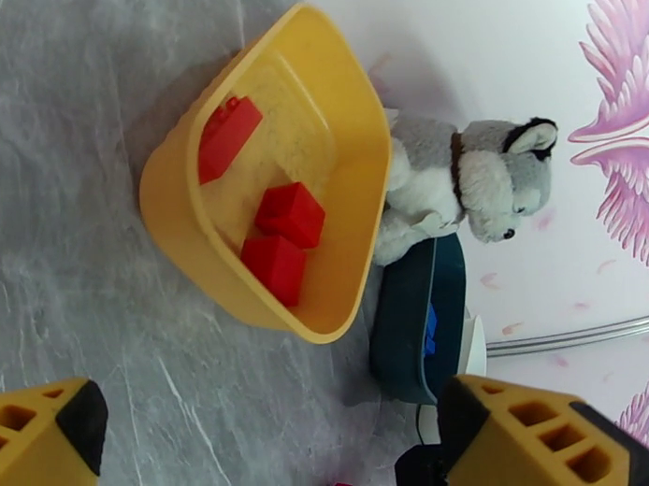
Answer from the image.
Question: From the jaws, how far left or right is the yellow container at (323, 132)?
1. 47mm to the left
2. 47mm to the right
Answer: 2

Question: Tell me the along-axis distance from the gripper's tips to the plush dog.
1. 225mm
2. 366mm
3. 594mm
Answer: 1

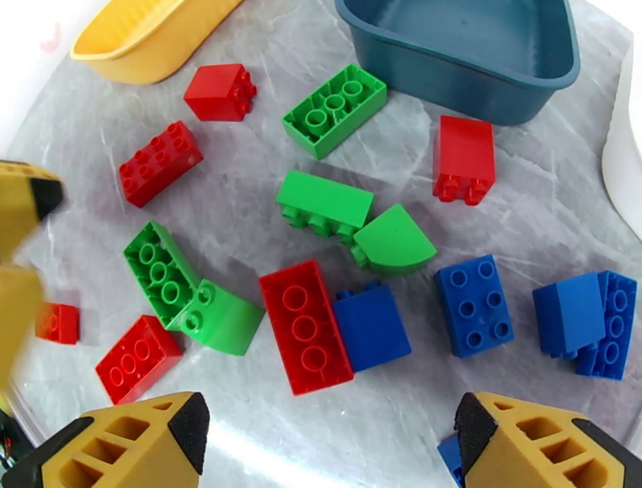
Question: From the jaws, how far left or right is the yellow container at (136, 41)?
1. 152mm to the right
2. 152mm to the left
Answer: 2

Question: Tell me the along-axis distance from the gripper's tips to the green curved lego at (391, 246).
1. 180mm
2. 85mm
Answer: 2

